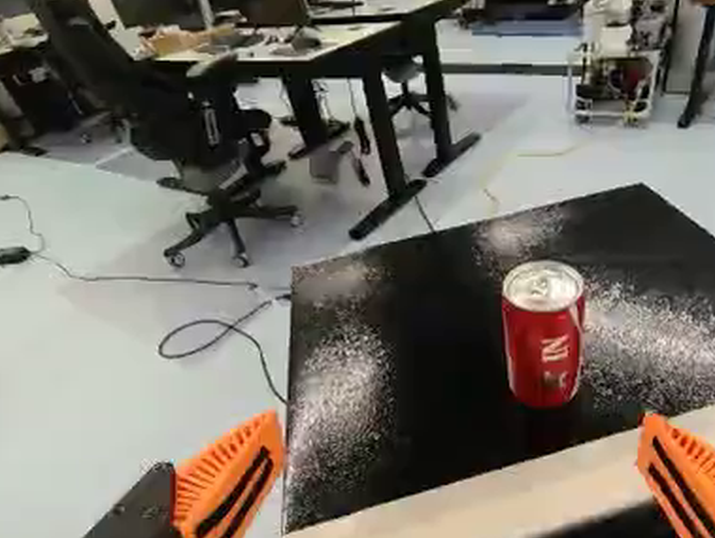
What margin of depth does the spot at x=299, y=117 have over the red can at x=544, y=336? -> 3.20 m
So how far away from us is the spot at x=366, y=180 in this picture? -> 2.76 m
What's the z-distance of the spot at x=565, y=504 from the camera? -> 0.26 m
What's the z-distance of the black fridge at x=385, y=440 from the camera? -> 0.35 m
